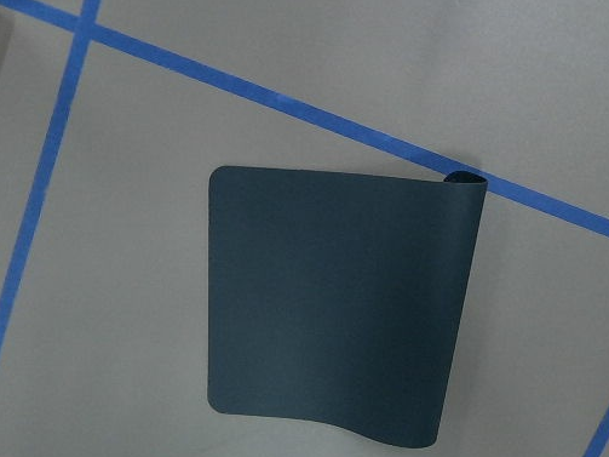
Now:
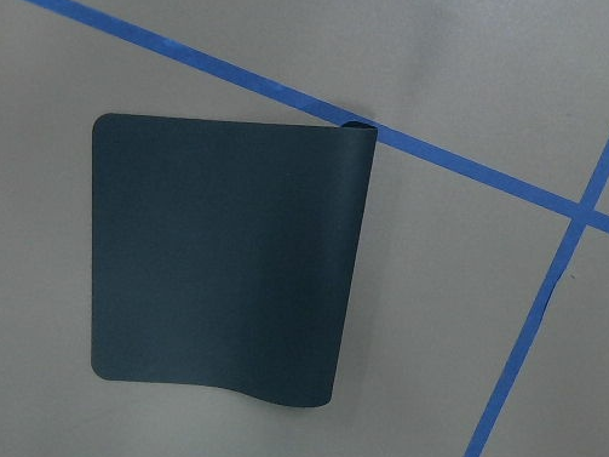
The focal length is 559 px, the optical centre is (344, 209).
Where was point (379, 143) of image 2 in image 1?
[487, 193]
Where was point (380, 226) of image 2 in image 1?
[485, 271]
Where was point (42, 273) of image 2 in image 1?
[162, 315]
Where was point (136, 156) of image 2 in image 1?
[249, 207]
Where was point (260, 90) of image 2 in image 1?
[369, 141]
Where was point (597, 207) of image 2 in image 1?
out of view
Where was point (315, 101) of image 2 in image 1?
[422, 151]
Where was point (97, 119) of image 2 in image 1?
[213, 171]
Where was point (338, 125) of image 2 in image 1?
[445, 175]
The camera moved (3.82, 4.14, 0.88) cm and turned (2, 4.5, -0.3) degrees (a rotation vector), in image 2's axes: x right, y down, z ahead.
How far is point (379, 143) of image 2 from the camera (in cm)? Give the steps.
In image 1: (487, 193)
Lens distortion: small
Without the rotation = (487, 193) rotated by (-2, -4.5, 0.3) degrees = (441, 213)
Parallax in y = 213 - 143 = 70 px
Pixels from centre = 213 - 209 = 4 px
Depth = (focal length * move down - pixels from centre * move ahead) / parallax = (559 * 4.14 - 4 * 0.88) / 70 = (2314.26 - 3.52) / 70 = 2310.74 / 70 = 33.0 cm
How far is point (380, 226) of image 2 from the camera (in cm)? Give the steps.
In image 1: (485, 271)
Lens distortion: small
Without the rotation = (485, 271) rotated by (-2, -4.5, 0.3) degrees = (439, 290)
Parallax in y = 290 - 226 = 64 px
Pixels from centre = 290 - 209 = 81 px
Depth = (focal length * move down - pixels from centre * move ahead) / parallax = (559 * 4.14 - 81 * 0.88) / 64 = (2314.26 - 71.28) / 64 = 2242.98 / 64 = 35.0 cm
